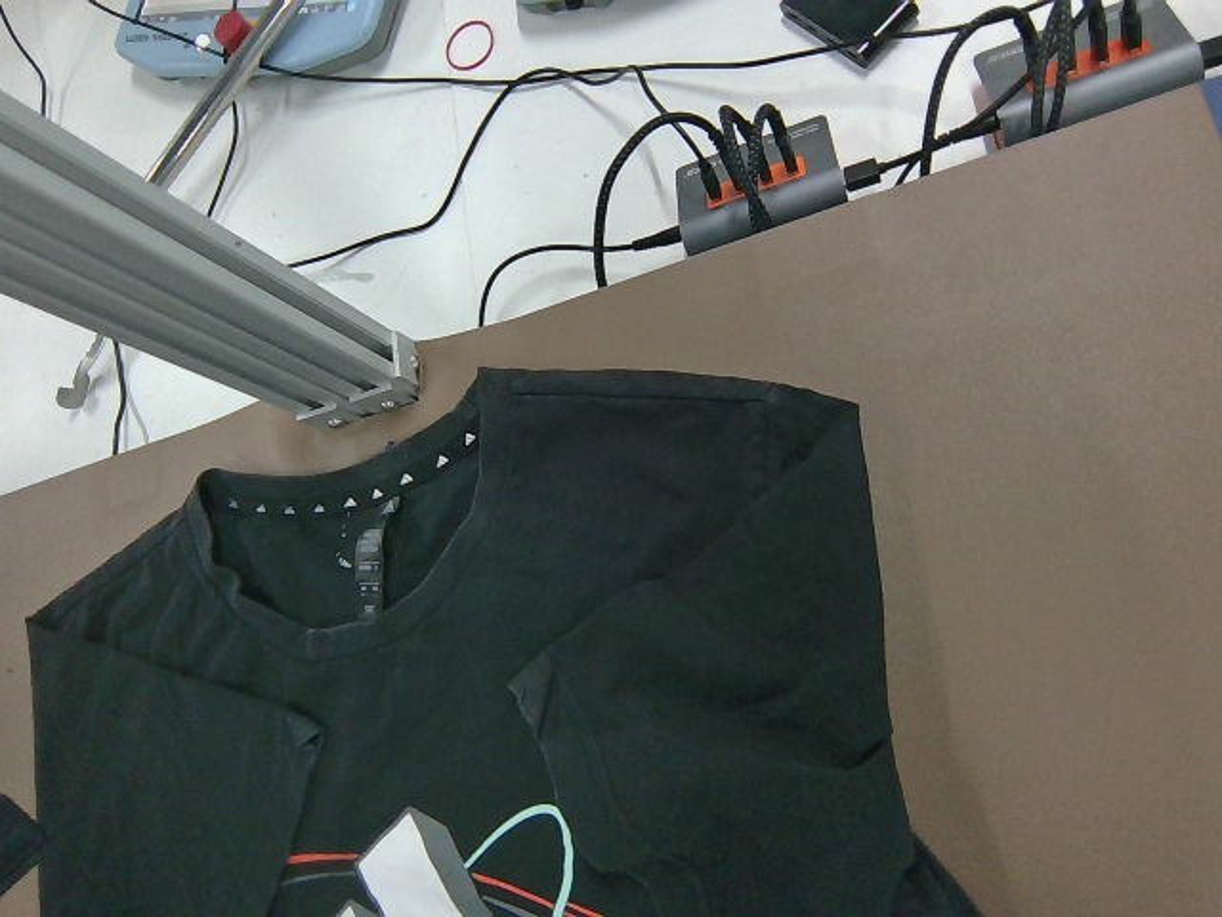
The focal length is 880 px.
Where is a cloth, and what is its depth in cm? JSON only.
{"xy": [596, 597], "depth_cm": 39.5}
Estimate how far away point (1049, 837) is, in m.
0.310
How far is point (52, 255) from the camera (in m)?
0.298
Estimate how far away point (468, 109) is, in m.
0.642
